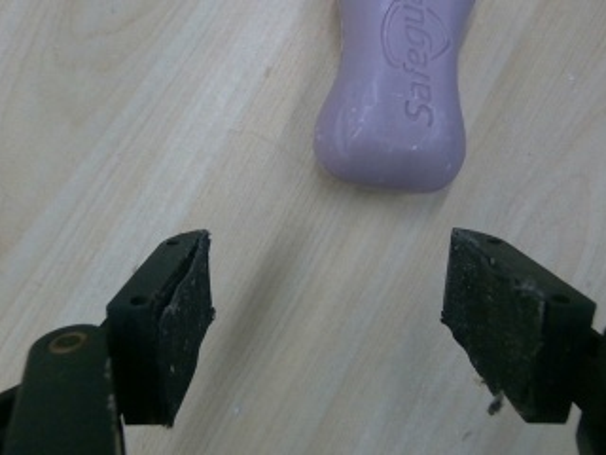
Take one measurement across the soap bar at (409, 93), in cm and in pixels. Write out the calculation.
Actual span ≈ 4.1 cm
Edge pixels: (330, 89), (459, 97)
Span in pixels = sqrt((459 - 330)^2 + (97 - 89)^2) = 129 px
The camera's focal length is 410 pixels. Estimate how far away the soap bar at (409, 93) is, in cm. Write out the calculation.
Distance from the camera = focal length * actual span / span in pixels = 410 * 4.1 / 129 = 13.0 cm
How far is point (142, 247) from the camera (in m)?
0.151
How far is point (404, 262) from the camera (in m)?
0.155
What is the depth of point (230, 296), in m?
0.152
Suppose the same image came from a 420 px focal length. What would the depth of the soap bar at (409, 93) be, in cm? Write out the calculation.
Distance from the camera = focal length * actual span / span in pixels = 420 * 4.1 / 129 = 13.3 cm
